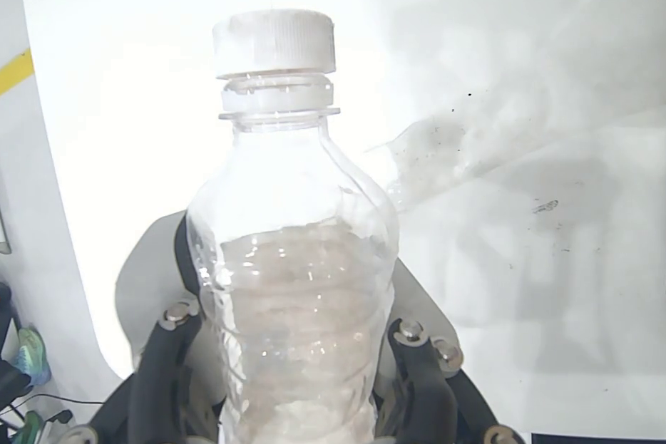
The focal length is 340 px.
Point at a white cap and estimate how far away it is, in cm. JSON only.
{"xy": [272, 38], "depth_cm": 8.0}
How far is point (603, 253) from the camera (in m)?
0.183
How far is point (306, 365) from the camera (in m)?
0.094
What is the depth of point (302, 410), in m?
0.100
